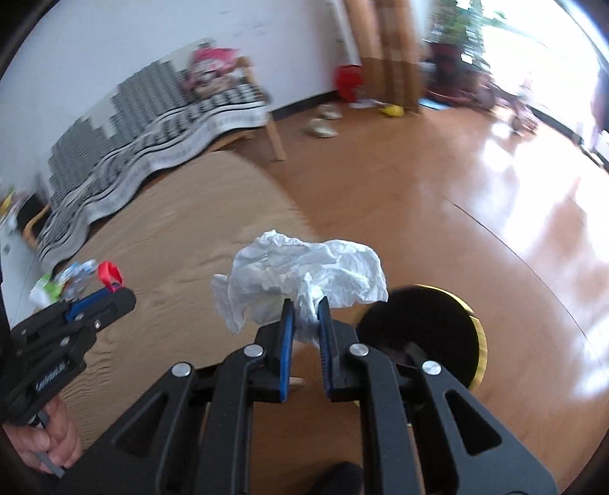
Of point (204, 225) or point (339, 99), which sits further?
point (339, 99)

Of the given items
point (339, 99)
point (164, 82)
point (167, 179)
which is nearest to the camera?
point (167, 179)

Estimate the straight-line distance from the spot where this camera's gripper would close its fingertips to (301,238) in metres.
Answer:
0.14

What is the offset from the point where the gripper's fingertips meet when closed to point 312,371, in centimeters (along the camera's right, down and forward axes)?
(1.8, 28.6, 42.8)

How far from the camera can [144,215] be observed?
40.2 cm

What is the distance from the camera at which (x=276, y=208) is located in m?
0.30

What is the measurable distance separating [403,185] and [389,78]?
1.14m

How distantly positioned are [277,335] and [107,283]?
0.13m

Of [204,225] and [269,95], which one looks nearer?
[204,225]

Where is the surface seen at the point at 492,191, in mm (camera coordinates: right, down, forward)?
(861, -267, 793)

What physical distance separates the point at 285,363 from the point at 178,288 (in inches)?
9.14

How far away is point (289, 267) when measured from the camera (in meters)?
0.12

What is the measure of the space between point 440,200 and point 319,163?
0.64 meters

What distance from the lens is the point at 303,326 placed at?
103 mm

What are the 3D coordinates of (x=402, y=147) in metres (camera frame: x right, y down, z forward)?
(0.535, -0.560, 1.124)

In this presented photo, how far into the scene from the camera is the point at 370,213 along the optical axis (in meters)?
0.86

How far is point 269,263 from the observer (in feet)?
0.42

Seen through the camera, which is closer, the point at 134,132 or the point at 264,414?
the point at 264,414

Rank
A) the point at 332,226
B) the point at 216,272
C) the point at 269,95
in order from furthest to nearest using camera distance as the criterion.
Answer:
the point at 269,95
the point at 332,226
the point at 216,272

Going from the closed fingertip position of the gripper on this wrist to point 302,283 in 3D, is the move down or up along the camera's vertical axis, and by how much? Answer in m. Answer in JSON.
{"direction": "up", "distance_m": 0.021}

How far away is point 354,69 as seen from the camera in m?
1.60

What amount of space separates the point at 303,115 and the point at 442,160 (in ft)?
3.99

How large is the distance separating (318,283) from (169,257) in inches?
10.69

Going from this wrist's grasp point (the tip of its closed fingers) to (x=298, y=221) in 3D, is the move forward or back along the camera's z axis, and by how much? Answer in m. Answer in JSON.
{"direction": "forward", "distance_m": 0.146}

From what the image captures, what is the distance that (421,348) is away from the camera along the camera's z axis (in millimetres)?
489

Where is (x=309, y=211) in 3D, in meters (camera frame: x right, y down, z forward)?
(0.016, -0.152, 0.940)

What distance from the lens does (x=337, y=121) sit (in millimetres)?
1512
